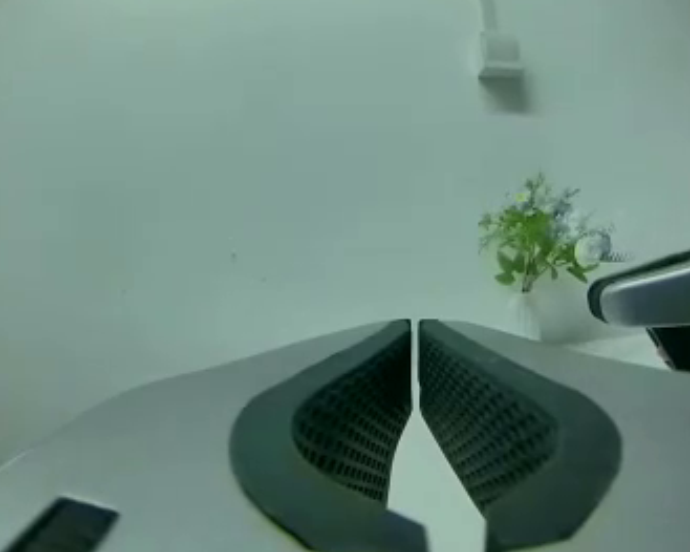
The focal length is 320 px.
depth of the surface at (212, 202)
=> 60.0 cm
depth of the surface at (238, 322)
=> 62.9 cm
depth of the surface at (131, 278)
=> 64.3 cm
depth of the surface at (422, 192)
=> 56.2 cm
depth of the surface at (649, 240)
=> 54.0 cm
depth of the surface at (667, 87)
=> 46.1 cm
